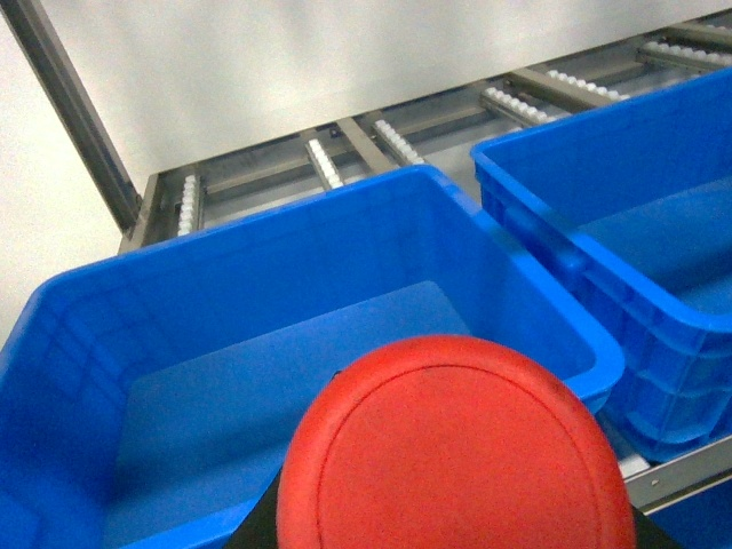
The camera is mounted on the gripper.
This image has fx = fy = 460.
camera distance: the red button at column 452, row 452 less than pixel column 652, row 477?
yep
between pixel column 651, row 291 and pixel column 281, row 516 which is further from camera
pixel column 651, row 291
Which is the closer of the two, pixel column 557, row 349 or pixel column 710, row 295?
pixel column 557, row 349
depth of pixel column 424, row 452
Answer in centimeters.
6.8 centimetres
